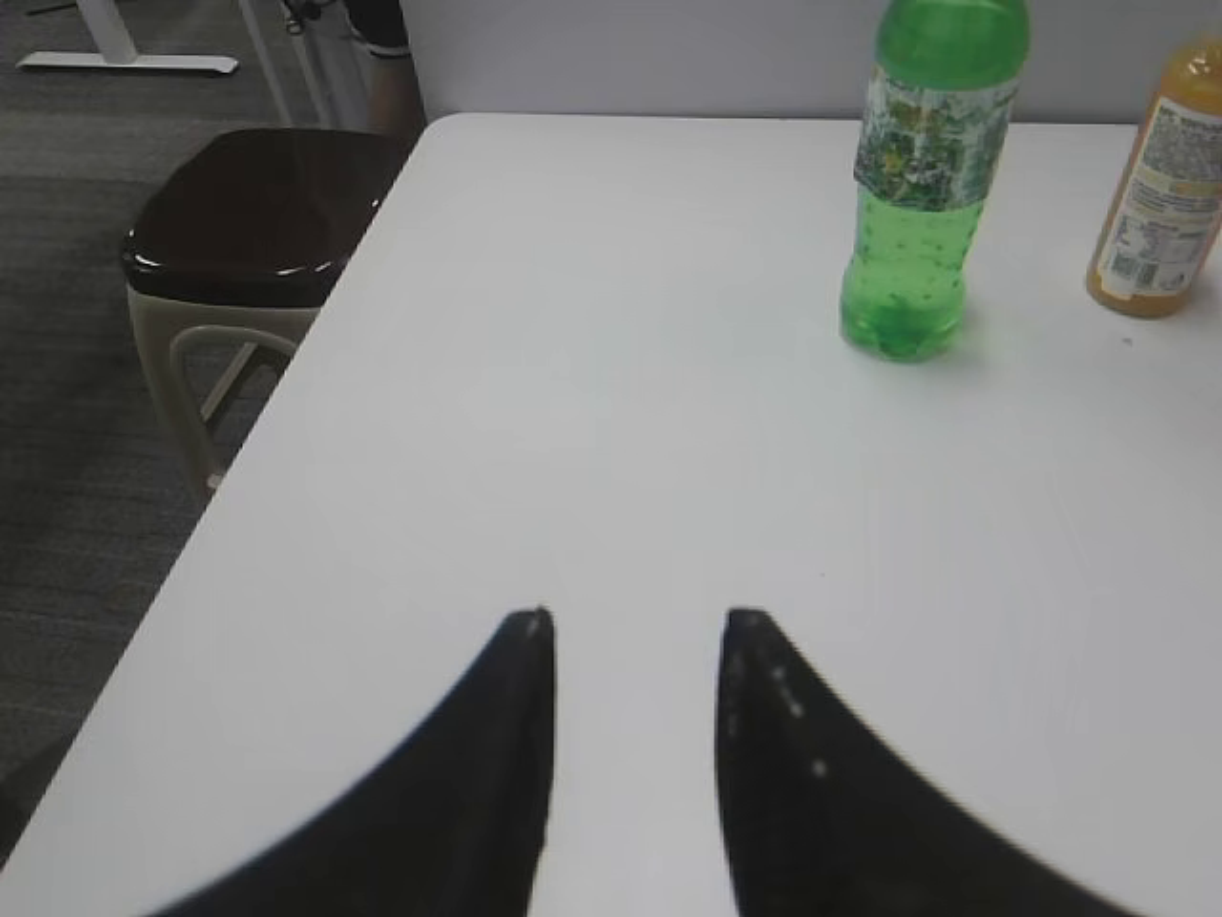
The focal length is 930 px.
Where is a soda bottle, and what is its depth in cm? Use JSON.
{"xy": [927, 180], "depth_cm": 40.1}
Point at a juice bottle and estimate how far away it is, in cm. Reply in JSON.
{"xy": [1165, 180], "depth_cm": 43.6}
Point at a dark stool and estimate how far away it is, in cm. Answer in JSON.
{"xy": [258, 213], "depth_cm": 88.6}
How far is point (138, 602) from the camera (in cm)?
122.9
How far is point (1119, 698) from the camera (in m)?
0.349
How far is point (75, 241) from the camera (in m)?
1.802
